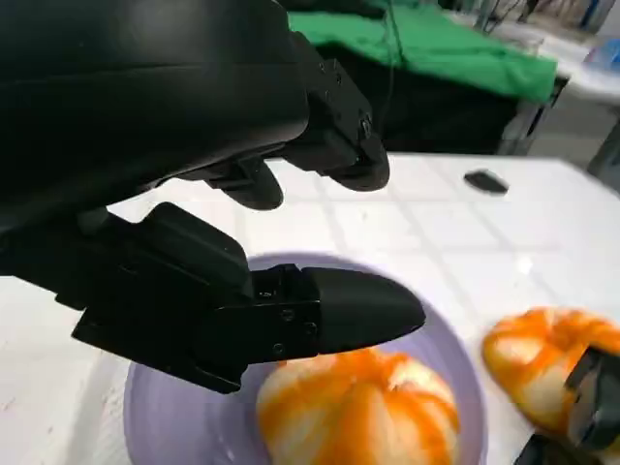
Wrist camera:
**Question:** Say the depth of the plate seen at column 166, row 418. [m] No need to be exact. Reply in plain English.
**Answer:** Somewhere near 0.20 m.

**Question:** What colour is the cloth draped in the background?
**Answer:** Bright green

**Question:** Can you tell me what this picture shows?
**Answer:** A black robotic hand reaches over a purple plate holding a round orange-and-white bread-like item on a white table.

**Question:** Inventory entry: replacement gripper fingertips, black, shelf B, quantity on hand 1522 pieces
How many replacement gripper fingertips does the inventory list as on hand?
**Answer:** 1522 pieces

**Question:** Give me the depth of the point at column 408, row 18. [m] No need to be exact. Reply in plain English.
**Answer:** It's 0.91 m away.

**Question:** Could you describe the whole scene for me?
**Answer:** A black robotic hand fills the upper left of the view, above a light purple plate with a puffy orange-and-white striped item on it. A similar item sits to the right on the white tabletop, near another dark mechanical part. Behind the table there is a green cloth over something dark, and a small black object lies on the table's far side.

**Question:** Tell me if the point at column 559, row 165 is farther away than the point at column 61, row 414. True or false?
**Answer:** True

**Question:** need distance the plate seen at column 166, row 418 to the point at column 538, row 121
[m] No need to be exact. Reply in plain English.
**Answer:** Looks like 0.78 m.

